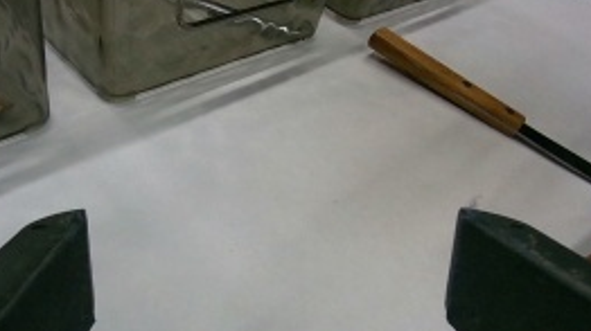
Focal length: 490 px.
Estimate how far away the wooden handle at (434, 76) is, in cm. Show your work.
Actual size ≈ 9.6 cm
Edge pixels: (373, 37), (520, 130)
Size in pixels = √((520 − 373)² + (130 − 37)²) = 174 px
Distance from the camera = focal length × actual size ÷ size in pixels = 490 × 9.6 ÷ 174 = 27.0 cm
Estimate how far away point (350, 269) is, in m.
0.185
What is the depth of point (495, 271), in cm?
8.5
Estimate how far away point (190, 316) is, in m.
0.160
